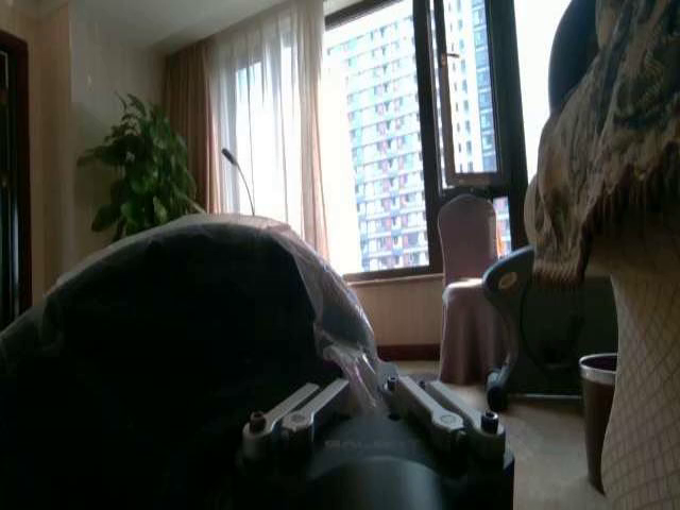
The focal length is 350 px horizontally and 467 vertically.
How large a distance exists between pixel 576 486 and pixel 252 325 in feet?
3.536

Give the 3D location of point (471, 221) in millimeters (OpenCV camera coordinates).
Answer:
(897, -217, 2400)

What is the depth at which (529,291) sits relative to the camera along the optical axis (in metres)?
1.548

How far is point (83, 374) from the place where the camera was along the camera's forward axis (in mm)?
201

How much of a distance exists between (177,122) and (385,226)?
2153 millimetres

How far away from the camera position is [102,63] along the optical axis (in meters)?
2.809

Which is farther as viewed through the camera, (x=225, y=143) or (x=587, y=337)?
(x=225, y=143)

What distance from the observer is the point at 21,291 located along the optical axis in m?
2.559

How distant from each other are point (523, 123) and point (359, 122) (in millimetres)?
1279

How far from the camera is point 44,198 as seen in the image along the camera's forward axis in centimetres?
262.8

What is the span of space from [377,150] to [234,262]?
2.807 meters

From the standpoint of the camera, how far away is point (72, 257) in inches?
98.76

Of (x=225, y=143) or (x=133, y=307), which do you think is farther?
(x=225, y=143)

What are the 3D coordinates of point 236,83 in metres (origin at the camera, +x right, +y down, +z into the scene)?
(-1.007, -1.276, 3.248)

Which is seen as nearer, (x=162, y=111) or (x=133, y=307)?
(x=133, y=307)

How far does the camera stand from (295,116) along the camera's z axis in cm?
299.3

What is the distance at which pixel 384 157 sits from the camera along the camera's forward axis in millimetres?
2896

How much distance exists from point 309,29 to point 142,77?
5.216ft

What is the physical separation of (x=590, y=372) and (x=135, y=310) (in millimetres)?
1094

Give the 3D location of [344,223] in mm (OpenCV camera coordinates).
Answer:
(17, -252, 2945)

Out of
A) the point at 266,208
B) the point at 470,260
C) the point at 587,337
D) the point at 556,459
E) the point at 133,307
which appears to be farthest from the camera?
the point at 266,208

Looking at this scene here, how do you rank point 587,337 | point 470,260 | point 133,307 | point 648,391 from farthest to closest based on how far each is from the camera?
1. point 470,260
2. point 587,337
3. point 648,391
4. point 133,307

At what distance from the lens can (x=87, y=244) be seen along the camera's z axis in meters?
2.605
